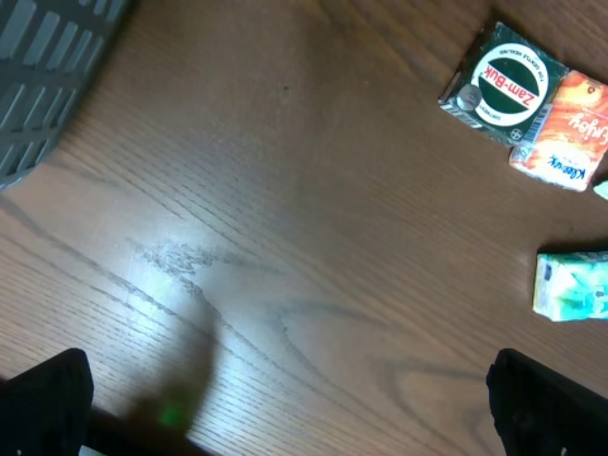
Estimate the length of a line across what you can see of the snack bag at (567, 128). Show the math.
Actual size ≈ 5.1 cm
Edges: (542, 114), (605, 150)
Size in pixels = √((605 − 542)² + (150 − 114)²) = 73 px
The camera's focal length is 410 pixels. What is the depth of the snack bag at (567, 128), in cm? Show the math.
Depth = focal length × actual size / size in pixels = 410 × 5.1 / 73 = 28.6 cm
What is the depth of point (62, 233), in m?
0.324
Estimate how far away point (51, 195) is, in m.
0.317
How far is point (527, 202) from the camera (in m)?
0.331
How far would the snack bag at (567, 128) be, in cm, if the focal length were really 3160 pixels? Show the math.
Depth = focal length × actual size / size in pixels = 3160 × 5.1 / 73 = 220.8 cm
